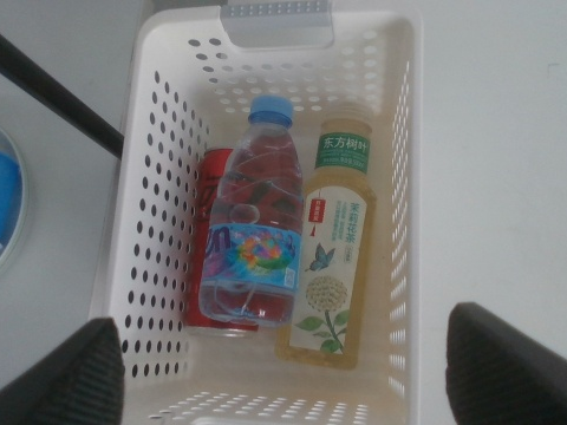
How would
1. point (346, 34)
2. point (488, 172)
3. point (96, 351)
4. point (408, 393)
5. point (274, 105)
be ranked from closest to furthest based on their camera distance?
point (96, 351)
point (408, 393)
point (346, 34)
point (274, 105)
point (488, 172)

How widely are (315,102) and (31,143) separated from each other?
0.933 ft

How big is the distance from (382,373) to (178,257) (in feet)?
0.564

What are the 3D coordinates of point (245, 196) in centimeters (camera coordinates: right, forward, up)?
(-2.5, 34.2, 1.0)

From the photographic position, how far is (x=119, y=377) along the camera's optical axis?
0.113 m

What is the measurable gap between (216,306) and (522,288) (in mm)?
230

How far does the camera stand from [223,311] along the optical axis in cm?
32.9

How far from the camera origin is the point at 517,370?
89 millimetres

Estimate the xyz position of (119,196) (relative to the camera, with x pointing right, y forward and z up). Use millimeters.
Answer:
(-99, 324, 10)

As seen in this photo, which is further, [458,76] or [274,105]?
[458,76]

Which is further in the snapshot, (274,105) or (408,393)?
(274,105)

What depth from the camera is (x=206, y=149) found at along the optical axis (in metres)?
0.452

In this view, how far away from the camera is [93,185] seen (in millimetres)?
490

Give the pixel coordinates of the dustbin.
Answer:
(405, 177)

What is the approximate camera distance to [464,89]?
449 millimetres

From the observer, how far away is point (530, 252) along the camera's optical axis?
406 mm

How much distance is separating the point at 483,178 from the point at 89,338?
0.383m

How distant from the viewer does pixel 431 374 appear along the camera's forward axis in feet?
1.287
